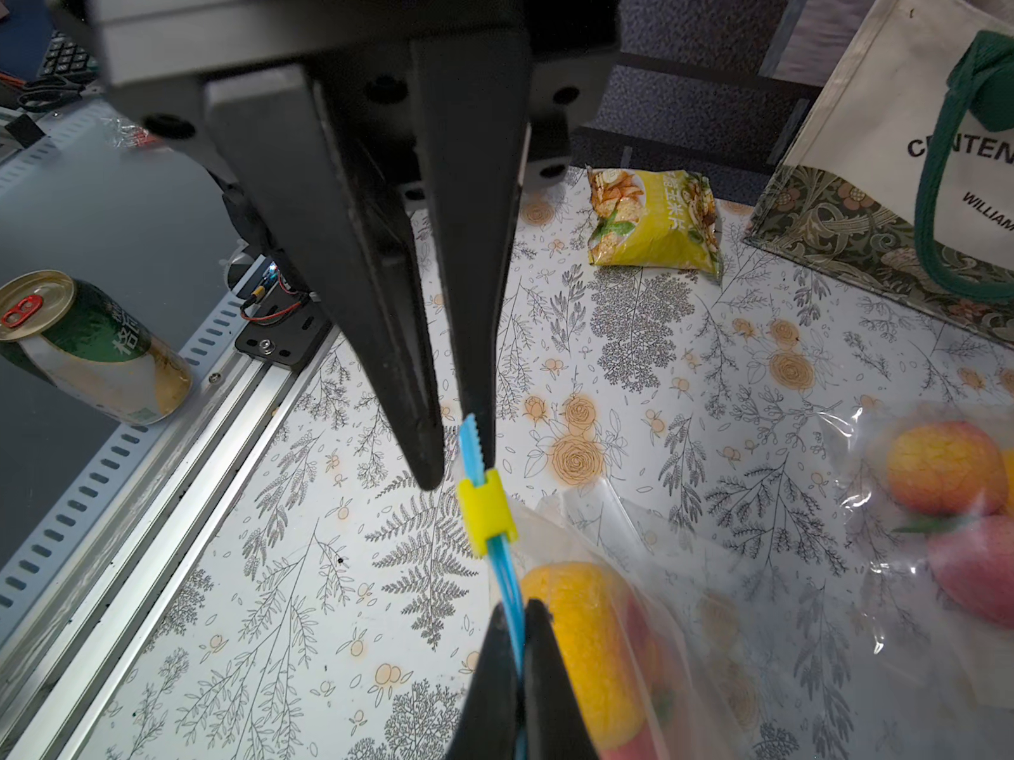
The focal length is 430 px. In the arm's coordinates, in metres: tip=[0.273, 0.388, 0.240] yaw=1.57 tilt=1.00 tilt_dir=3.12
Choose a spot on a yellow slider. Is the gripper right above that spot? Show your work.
Yellow slider: at (487, 513)
Going straight down, the gripper lands at: (504, 647)
Offset right in the image ≈ -0.007 m
Offset up in the image ≈ 0.019 m
Image right, in the arm's axes = (cos(yaw), sin(yaw)) = (cos(1.57), sin(1.57)) = (0.001, 1.000)
Image up, in the arm's axes = (-sin(yaw), cos(yaw)) = (-1.000, 0.001)
Move = offset right × image right + offset up × image up = -0.007 × (0.001, 1.000) + 0.019 × (-1.000, 0.001) = (-0.019, -0.007) m
New position = tip + move = (0.273, 0.388) + (-0.019, -0.007) = (0.254, 0.381) m
Distance to move = √((-0.019)² + (-0.007)²) = 0.02025 m
Lined up (within 0.02 m)? 0.02025 ≥ 0.02, so no
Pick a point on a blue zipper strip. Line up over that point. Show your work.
Blue zipper strip: at (509, 586)
Going straight down, the gripper lands at: (504, 647)
Offset right in the image ≈ -0.002 m
Offset up in the image ≈ 0.006 m
Image right, in the arm's axes = (cos(yaw), sin(yaw)) = (cos(1.57), sin(1.57)) = (0.001, 1.000)
Image up, in the arm's axes = (-sin(yaw), cos(yaw)) = (-1.000, 0.001)
Move = offset right × image right + offset up × image up = -0.002 × (0.001, 1.000) + 0.006 × (-1.000, 0.001) = (-0.006, -0.002) m
New position = tip + move = (0.273, 0.388) + (-0.006, -0.002) = (0.267, 0.386) m
Distance to move = √((-0.006)² + (-0.002)²) = 0.006 m
Lined up before the move (within 0.02 m)? 0.006 < 0.02, so yes
